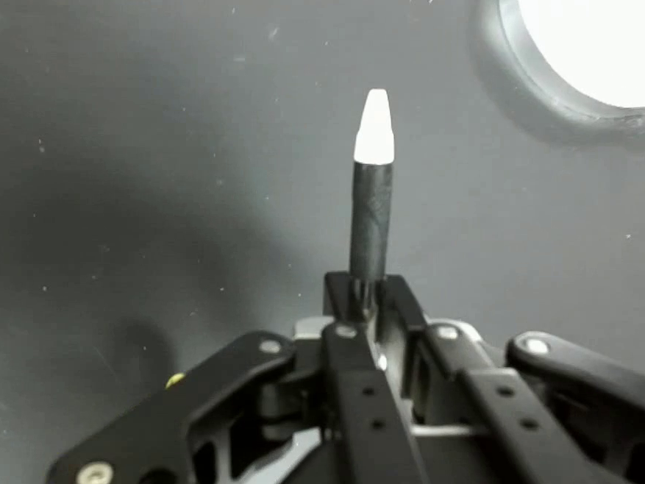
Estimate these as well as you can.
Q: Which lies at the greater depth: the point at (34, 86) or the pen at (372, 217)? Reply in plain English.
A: It would be the point at (34, 86).
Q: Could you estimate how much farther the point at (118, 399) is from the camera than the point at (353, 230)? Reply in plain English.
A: Roughly 8.8 cm farther from the camera.
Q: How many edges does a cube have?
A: Twelve edges
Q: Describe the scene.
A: A black gripper reaches in from the bottom and holds a slim dark object with a pale tapered tip. Behind it is a dark grey surface with small specks. A bright white round shape is partly visible in the top right corner.
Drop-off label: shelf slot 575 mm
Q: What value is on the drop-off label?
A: The drop-off label says 575 mm.
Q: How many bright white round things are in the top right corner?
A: There is one bright white round thing there.
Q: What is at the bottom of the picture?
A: It is a mostly black mechanical gripper.
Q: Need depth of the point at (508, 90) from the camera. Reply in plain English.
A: Estimated at 35.3 cm.
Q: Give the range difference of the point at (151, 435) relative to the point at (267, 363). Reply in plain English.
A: Approximately -2.4 cm.
